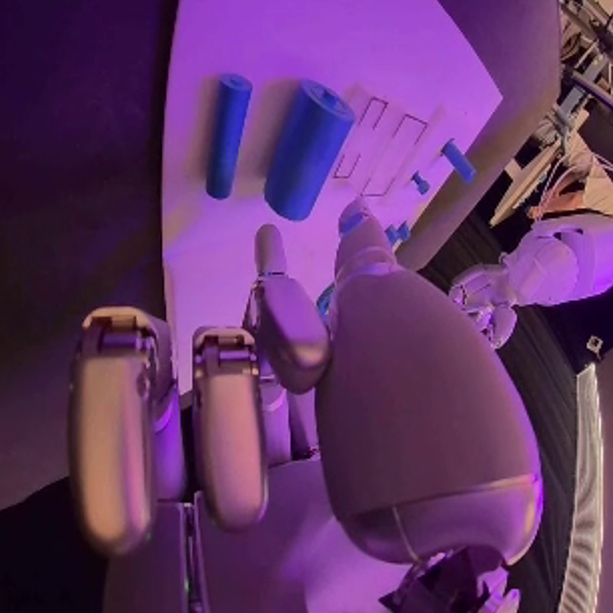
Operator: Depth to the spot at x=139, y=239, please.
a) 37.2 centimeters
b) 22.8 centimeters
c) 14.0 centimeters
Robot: c)
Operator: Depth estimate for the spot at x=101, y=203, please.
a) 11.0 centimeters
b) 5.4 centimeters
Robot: a)
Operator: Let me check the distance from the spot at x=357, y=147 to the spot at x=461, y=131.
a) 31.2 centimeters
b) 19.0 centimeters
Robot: b)
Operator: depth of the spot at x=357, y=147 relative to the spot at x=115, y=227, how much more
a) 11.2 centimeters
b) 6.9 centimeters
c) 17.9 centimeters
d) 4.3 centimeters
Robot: d)
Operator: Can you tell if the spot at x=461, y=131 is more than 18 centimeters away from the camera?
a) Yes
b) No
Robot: a)
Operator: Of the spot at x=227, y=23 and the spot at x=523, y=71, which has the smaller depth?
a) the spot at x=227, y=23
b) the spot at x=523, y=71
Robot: a)
